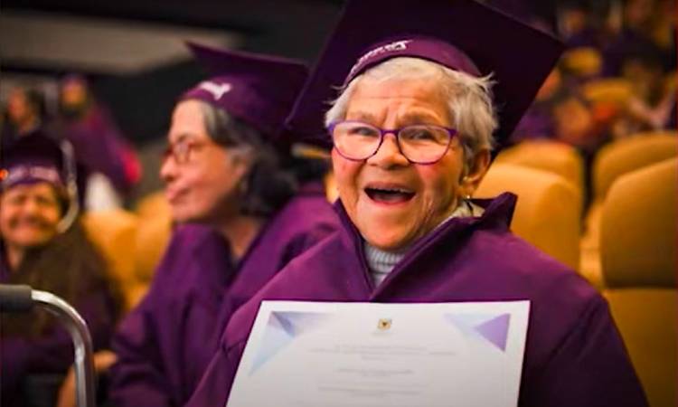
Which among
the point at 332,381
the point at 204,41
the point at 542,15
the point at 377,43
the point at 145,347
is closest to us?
the point at 332,381

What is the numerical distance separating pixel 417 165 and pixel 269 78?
890 millimetres

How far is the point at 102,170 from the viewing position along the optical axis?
5.48 metres

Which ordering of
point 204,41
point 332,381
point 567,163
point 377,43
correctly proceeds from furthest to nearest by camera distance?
point 204,41 → point 567,163 → point 377,43 → point 332,381

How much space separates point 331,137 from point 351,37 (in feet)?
0.50

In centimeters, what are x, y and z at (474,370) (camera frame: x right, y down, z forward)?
(16, 20, 152)

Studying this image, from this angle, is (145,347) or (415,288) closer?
(415,288)

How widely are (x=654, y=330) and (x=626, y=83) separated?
146 inches

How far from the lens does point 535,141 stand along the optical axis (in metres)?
5.36

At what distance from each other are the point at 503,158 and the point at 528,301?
8.94 feet

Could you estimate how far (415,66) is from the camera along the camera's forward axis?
1770 mm

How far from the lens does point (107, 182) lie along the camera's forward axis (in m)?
6.10

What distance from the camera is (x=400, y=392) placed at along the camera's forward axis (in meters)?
1.53

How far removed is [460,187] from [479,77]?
0.16m

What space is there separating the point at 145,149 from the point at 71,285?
247 inches

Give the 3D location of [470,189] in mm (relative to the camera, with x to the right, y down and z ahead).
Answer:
(192, -20, 1842)

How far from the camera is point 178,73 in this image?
9.91 meters

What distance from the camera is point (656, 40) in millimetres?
6465

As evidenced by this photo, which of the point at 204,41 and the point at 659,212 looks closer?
the point at 659,212

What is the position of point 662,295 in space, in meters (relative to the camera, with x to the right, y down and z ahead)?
(0.61, 0.17, 2.39)

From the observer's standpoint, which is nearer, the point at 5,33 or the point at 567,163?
the point at 567,163

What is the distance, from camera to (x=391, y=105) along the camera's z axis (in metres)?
1.76

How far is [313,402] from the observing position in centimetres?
160
